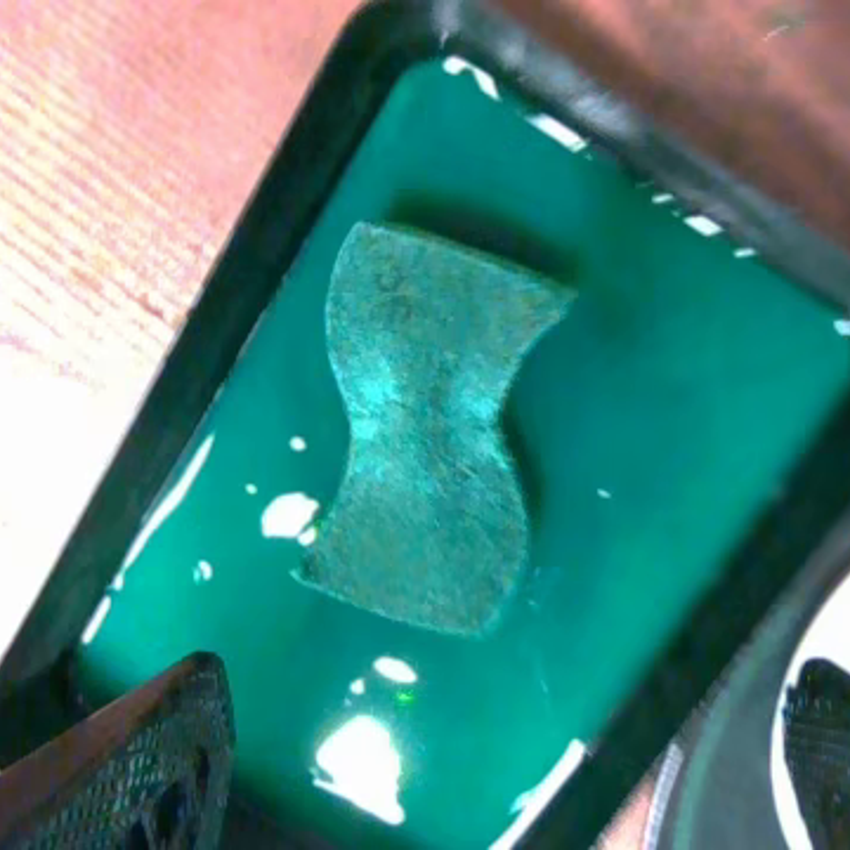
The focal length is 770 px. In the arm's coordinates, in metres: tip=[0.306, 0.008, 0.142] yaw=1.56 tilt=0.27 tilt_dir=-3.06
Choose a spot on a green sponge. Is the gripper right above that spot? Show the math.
Green sponge: pixel (437, 310)
Spot straight below the gripper: (517, 438)
Gap right in the image ≈ -0.023 m
Gap up in the image ≈ 0.042 m
Image right, in the arm's axes = (cos(yaw), sin(yaw)) = (cos(1.56), sin(1.56)) = (0.011, 1.000)
Image up, in the arm's axes = (-sin(yaw), cos(yaw)) = (-1.000, 0.011)
Move = gap right × image right + gap up × image up = -0.023 × (0.011, 1.000) + 0.042 × (-1.000, 0.011) = (-0.042, -0.023) m
Target = tip + move = (0.306, 0.008) + (-0.042, -0.023) = (0.264, -0.015) m
Length of the move = √((-0.042)² + (-0.023)²) = 0.048 m
Lined up (within 0.02 m)? 0.048 ≥ 0.02, so no
